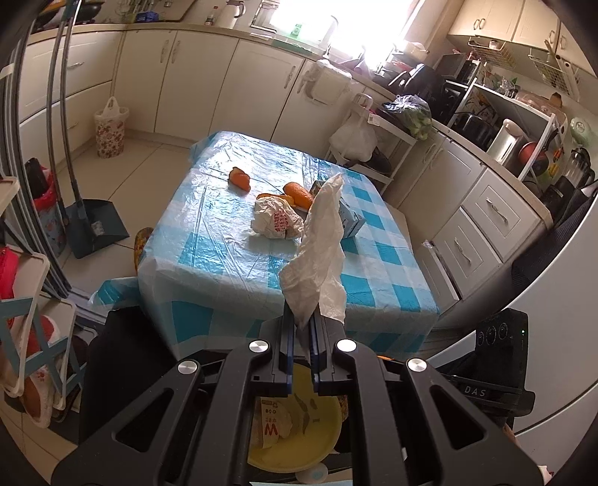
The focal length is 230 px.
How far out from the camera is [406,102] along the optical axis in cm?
92.1

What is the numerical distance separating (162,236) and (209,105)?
115.2 cm

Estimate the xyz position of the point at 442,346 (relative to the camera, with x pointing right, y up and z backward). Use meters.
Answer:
(0.660, -0.471, -0.816)

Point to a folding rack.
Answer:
(25, 299)

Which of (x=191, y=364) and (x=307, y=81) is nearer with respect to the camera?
(x=191, y=364)

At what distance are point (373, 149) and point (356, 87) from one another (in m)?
0.38

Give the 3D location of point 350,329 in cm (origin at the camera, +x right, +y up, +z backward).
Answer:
(8.2, -13.3, -33.2)

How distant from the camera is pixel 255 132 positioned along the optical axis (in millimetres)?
1203

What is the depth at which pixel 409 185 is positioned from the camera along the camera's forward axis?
3.756 ft

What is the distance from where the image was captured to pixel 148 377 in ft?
0.56

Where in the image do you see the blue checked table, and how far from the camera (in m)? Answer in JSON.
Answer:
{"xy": [224, 262], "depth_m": 0.272}

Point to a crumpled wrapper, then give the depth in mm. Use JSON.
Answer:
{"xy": [276, 222], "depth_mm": 331}

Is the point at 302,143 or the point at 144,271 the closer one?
the point at 144,271

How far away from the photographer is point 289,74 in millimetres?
980

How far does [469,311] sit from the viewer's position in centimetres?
77.4

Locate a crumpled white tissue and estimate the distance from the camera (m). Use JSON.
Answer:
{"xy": [318, 258], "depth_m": 0.102}

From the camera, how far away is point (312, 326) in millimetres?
91

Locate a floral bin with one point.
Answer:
(110, 129)

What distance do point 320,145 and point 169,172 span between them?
86.8cm

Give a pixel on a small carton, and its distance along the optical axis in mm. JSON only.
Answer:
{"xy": [350, 221], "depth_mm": 400}

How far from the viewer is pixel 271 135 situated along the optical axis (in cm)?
122.4

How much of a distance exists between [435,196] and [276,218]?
95.7cm

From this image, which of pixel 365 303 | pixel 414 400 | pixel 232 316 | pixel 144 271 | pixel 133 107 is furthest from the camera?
pixel 133 107
